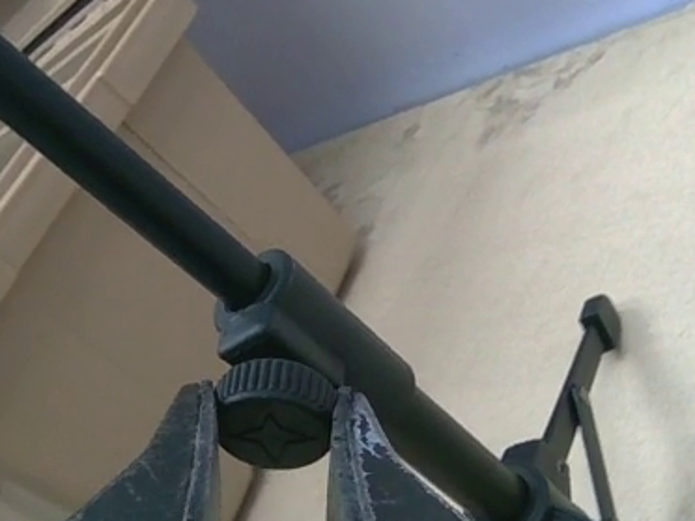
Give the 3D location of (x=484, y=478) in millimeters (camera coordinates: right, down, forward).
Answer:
(30, 48, 177)

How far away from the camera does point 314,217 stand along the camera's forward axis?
0.417 m

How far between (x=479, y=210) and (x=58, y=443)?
223mm

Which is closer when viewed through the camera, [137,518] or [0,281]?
[137,518]

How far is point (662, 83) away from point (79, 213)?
25.9 cm

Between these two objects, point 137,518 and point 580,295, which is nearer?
point 137,518

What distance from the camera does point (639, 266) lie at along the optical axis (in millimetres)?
312

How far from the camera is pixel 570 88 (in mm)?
421

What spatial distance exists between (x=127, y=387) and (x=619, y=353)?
188 millimetres

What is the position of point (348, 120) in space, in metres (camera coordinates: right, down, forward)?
(-0.001, -0.098, 0.583)

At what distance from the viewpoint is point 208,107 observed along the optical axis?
37.4 cm

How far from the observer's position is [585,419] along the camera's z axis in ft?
0.867

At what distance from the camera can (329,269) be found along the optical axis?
42.1cm

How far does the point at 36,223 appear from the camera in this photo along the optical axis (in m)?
0.295

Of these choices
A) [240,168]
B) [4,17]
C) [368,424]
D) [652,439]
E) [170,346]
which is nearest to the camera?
[368,424]

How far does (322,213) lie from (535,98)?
0.126m

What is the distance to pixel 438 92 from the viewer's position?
536mm

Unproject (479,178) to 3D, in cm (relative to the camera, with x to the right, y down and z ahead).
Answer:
(6.5, -4.1, 42.1)

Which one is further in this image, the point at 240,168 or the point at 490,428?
the point at 240,168

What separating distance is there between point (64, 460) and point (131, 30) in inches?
6.93

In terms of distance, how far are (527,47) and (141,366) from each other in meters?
0.292

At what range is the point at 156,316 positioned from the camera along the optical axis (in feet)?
1.110

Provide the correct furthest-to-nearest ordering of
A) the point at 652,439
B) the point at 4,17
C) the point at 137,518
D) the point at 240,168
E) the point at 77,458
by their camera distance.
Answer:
the point at 4,17, the point at 240,168, the point at 77,458, the point at 652,439, the point at 137,518
